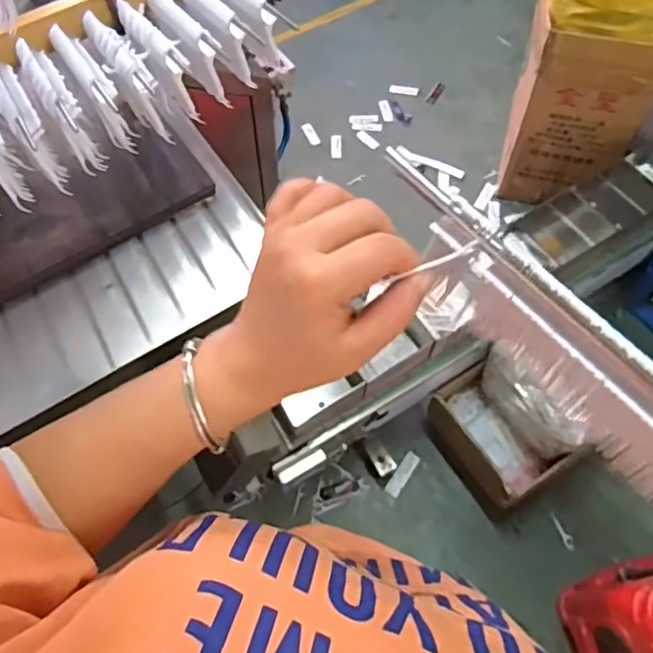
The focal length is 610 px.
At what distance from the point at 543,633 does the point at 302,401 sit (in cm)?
62.1

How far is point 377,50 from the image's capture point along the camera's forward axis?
1.959 meters

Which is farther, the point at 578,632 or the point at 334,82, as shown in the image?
the point at 334,82

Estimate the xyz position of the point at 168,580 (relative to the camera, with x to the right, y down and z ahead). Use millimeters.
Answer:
(-71, 108, 286)

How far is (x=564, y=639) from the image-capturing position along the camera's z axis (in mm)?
1284

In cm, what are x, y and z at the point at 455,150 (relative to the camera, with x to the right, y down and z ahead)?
(38.5, -53.6, 181.9)

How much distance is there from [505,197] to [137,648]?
163.2cm

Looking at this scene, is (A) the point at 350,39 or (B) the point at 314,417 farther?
(A) the point at 350,39

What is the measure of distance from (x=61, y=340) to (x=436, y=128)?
1639 millimetres

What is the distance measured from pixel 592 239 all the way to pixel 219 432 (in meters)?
1.147

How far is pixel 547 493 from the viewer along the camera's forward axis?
1.401m

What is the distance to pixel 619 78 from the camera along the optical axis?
4.305 ft

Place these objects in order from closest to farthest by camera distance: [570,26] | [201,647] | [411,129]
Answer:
[201,647]
[570,26]
[411,129]

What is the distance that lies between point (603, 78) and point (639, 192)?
26.0 centimetres

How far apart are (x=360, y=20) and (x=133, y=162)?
180.5 centimetres

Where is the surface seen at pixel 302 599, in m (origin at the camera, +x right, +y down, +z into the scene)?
(-0.013, 0.120, 0.302)

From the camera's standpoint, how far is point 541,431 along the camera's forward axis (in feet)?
4.553

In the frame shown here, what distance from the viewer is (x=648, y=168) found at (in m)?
1.394

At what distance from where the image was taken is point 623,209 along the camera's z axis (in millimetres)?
1382

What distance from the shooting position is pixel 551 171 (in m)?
1.591

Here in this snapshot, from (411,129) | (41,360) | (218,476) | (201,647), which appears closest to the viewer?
(201,647)

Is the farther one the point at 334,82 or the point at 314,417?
the point at 334,82

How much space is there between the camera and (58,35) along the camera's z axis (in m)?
0.422
